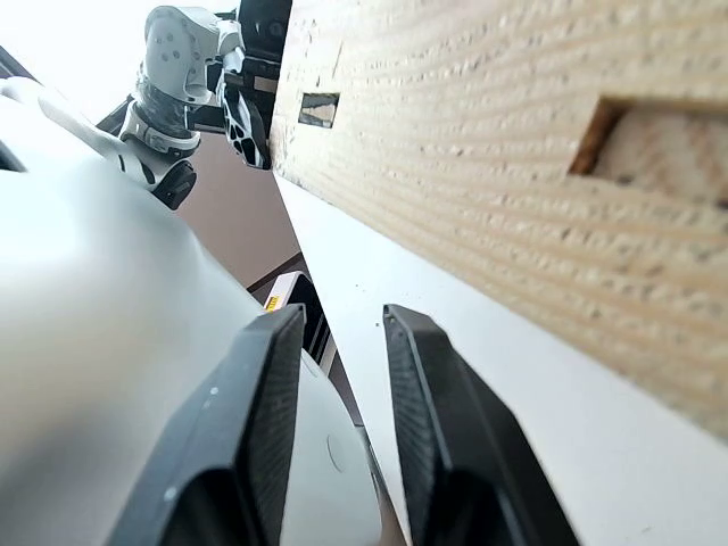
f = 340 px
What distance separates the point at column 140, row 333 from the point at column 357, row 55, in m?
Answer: 0.128 meters
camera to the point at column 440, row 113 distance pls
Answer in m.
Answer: 0.089 meters
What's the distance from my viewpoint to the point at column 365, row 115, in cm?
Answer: 11.7 centimeters
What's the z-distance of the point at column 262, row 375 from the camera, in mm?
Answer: 68 millimeters
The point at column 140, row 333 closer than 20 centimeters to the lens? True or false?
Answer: true
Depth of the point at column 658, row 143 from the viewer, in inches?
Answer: 2.3 inches
